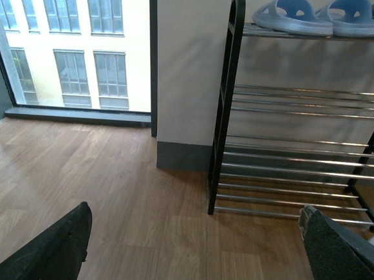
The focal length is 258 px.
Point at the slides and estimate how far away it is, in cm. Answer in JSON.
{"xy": [299, 24], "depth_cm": 48.9}
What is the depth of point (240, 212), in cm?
78.2
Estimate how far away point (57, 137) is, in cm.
118.8
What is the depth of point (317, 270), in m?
0.086
